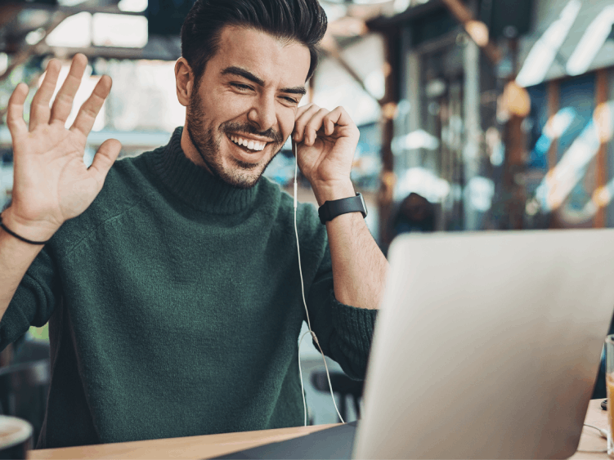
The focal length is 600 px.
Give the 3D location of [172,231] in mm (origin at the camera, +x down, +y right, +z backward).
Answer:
(3, -279, -1247)

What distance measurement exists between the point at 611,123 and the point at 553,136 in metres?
0.67

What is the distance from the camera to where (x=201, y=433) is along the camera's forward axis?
47.3 inches

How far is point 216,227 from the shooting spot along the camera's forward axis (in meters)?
1.29

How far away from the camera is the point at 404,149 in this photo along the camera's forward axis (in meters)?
8.67

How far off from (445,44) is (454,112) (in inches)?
33.9

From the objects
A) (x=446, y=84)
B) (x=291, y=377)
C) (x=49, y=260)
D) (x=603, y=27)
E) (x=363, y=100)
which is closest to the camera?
(x=49, y=260)

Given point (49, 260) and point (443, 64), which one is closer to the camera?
point (49, 260)

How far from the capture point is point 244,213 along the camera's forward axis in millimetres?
1349

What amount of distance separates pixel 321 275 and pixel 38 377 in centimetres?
86

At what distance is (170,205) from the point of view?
4.18 feet

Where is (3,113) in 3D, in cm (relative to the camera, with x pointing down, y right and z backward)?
(-163, -424, -842)

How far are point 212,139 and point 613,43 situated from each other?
507 centimetres

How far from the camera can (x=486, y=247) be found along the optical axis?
592mm

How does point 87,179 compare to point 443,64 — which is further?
point 443,64

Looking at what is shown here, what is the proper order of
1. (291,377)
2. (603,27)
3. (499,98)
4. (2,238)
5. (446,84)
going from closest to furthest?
(2,238) → (291,377) → (603,27) → (499,98) → (446,84)

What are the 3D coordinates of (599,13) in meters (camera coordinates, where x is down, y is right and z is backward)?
(-1.95, 2.64, -5.42)

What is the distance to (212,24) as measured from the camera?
1276 mm

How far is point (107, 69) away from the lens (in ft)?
35.5

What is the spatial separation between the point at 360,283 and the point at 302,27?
560 millimetres

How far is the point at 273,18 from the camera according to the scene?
1.26m

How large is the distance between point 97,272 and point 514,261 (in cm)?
84
